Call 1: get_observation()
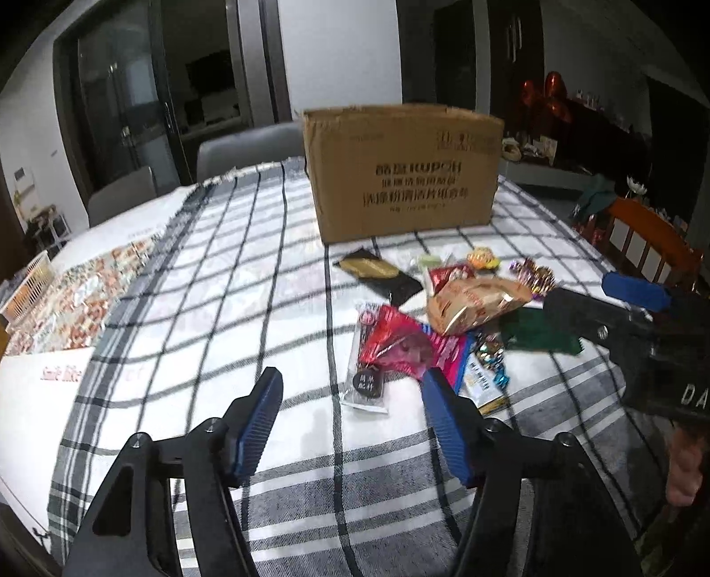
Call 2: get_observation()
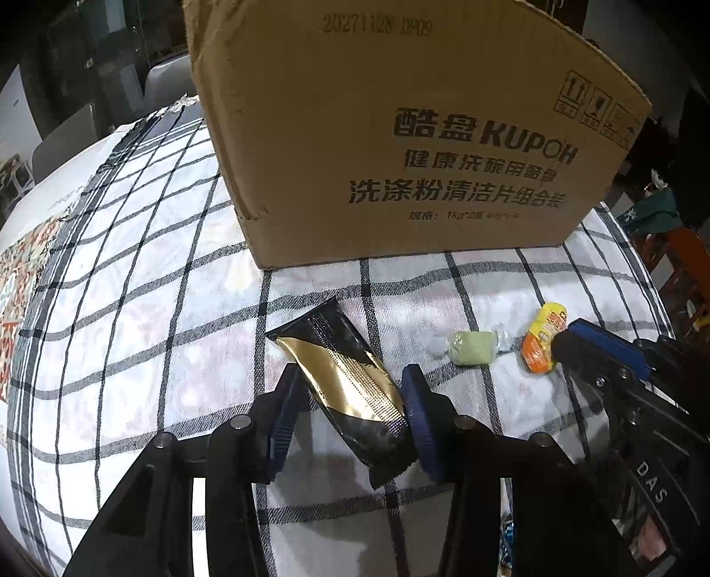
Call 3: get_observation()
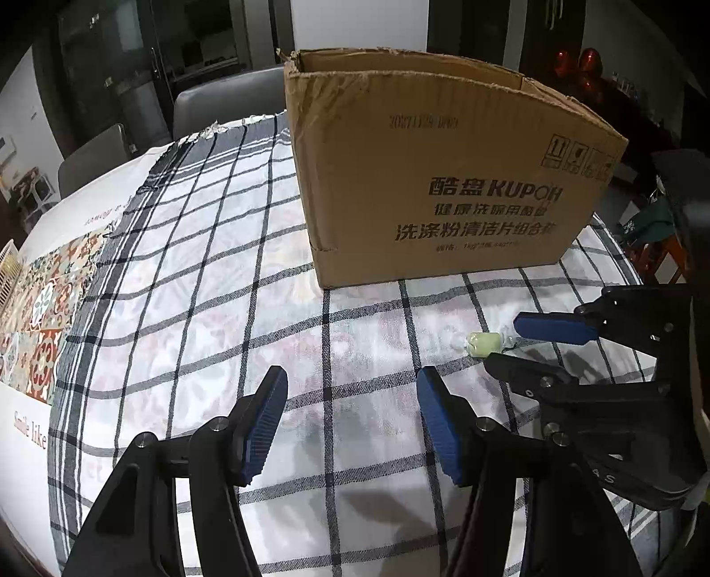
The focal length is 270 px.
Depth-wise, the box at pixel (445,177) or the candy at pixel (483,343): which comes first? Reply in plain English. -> Looking at the box at pixel (445,177) and the candy at pixel (483,343), what sits nearer the lens is the box.
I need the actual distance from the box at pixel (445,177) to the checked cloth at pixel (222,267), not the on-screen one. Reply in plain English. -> Measured in 3D, the distance from the box at pixel (445,177) to the checked cloth at pixel (222,267) is 7.6 inches.
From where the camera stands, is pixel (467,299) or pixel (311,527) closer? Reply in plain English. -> Comparing how far pixel (467,299) and pixel (311,527) are from the camera, the nearer is pixel (311,527).
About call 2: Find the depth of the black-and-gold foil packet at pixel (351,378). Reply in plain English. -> The camera is separated from the black-and-gold foil packet at pixel (351,378) by 4.5 inches.
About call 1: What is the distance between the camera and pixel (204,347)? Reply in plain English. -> In camera coordinates, pixel (204,347) has a depth of 8.8 inches.
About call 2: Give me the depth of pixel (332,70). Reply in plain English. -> Pixel (332,70) appears at a camera distance of 2.6 inches.
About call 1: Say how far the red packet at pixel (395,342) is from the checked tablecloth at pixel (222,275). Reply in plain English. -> The checked tablecloth at pixel (222,275) lies at a distance from the red packet at pixel (395,342) of about 9.0 inches.
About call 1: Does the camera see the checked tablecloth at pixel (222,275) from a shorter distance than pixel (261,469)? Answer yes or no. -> No.
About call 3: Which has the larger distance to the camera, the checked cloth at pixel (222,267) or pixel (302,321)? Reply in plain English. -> Of the checked cloth at pixel (222,267) and pixel (302,321), the one sitting further away is the checked cloth at pixel (222,267).
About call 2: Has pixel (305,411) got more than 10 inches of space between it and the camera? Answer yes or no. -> No.
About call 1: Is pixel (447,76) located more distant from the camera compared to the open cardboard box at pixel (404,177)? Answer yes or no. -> Yes.
